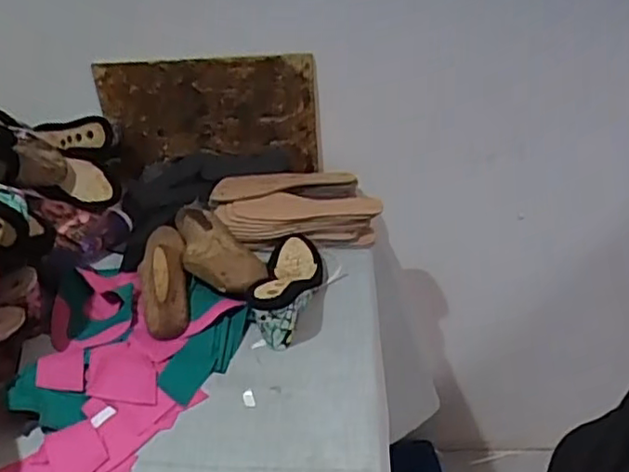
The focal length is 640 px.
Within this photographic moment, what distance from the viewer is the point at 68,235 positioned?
95.8 cm

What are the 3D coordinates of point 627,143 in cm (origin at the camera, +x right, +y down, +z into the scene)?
(56.3, -16.6, 114.9)

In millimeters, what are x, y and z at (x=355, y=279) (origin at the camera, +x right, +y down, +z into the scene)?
(59, 62, 917)

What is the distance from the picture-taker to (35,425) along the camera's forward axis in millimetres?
753

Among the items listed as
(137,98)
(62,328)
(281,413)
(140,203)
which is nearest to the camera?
(281,413)

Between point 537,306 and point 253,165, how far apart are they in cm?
75.6

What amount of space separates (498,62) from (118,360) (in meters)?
0.725

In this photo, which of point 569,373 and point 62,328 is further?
point 569,373

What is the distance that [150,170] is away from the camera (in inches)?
41.62

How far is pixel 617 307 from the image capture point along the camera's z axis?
4.260 ft

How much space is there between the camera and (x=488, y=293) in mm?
1385

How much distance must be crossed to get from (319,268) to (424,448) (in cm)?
75.2

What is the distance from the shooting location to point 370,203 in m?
0.963

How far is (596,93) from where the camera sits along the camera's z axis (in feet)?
3.580

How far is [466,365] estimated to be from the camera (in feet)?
4.700

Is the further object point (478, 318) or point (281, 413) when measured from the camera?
point (478, 318)

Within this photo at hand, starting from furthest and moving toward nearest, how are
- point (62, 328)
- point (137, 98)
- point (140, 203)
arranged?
1. point (140, 203)
2. point (137, 98)
3. point (62, 328)

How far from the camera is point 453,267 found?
135.9cm

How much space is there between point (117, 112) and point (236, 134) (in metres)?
0.203

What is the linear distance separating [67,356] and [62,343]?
9.0 cm

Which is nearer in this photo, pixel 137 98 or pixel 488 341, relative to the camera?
pixel 137 98

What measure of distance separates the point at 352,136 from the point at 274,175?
0.488 ft

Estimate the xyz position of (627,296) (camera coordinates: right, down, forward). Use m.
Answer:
(0.631, 0.123, 1.286)
